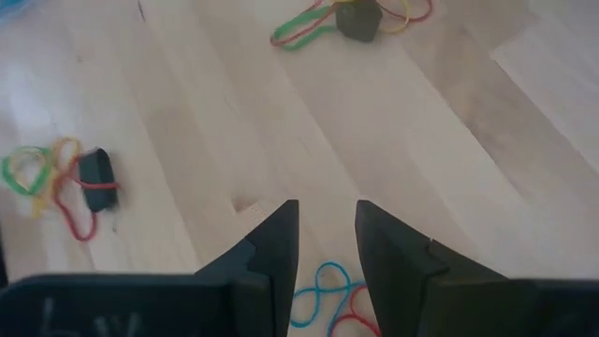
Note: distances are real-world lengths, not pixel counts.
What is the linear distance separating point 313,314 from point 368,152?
128 mm

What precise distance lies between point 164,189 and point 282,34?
0.178 meters

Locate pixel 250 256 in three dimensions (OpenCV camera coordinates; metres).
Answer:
(-0.010, 0.019, 0.065)

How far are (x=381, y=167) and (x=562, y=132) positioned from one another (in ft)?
0.413

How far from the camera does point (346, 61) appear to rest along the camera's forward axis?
260mm

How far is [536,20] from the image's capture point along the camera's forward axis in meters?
0.232

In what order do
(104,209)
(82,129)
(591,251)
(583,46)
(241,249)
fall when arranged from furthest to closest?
(82,129), (104,209), (583,46), (591,251), (241,249)

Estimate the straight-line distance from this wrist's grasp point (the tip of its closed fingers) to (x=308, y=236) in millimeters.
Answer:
130

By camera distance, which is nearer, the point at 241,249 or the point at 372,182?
the point at 241,249

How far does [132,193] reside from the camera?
0.279 meters

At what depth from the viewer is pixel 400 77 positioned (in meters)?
0.246

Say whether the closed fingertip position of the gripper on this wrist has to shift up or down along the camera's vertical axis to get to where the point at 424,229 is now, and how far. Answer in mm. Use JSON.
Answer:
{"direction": "down", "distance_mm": 26}

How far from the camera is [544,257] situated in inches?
7.74

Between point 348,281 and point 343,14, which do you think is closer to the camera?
point 348,281

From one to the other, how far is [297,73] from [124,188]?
0.191m

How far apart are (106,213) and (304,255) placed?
191mm

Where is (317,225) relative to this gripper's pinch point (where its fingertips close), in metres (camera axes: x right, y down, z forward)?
(0.005, 0.026, 0.125)

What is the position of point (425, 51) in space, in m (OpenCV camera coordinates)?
(0.104, -0.094, 0.246)

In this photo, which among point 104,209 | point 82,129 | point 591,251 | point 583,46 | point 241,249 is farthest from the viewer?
point 82,129

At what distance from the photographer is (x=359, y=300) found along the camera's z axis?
0.216 m

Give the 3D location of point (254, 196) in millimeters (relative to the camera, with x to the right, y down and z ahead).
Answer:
(-36, 24, 251)

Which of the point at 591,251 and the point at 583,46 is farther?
the point at 583,46

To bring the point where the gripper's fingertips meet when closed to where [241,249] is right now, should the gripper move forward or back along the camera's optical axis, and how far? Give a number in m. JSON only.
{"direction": "back", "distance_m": 0.040}

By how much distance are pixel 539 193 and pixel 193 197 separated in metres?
0.262

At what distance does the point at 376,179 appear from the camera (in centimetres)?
23.2

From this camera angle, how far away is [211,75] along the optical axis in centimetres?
28.8

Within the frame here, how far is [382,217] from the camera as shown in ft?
0.296
